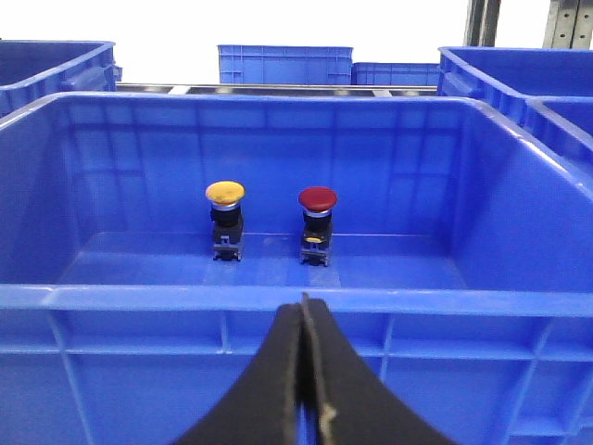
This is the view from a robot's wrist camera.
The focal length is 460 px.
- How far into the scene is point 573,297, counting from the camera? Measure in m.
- 0.183 metres
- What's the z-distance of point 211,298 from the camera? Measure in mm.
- 179 millimetres
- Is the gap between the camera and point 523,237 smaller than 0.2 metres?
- no
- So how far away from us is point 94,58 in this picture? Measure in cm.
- 65.1 centimetres
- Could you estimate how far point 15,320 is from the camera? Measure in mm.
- 184 millimetres
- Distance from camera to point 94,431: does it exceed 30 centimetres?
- no
